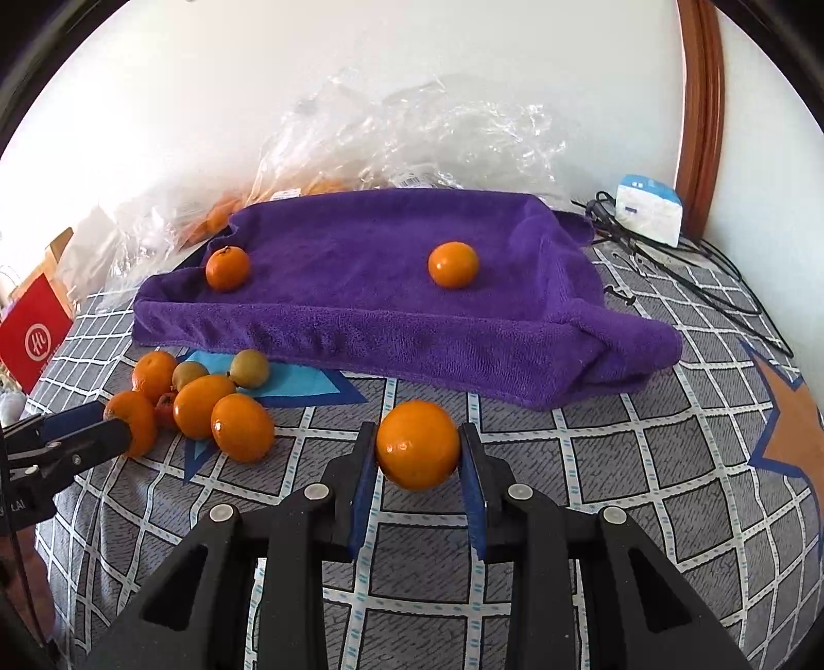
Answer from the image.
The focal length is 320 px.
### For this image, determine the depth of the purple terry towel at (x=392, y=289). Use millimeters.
About 221 millimeters.

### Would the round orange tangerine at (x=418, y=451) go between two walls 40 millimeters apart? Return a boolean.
True

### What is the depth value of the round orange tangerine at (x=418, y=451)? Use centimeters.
It's 9.8 centimeters away.

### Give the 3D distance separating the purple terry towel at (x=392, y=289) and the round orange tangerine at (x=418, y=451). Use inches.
Around 5.7 inches, point to point.

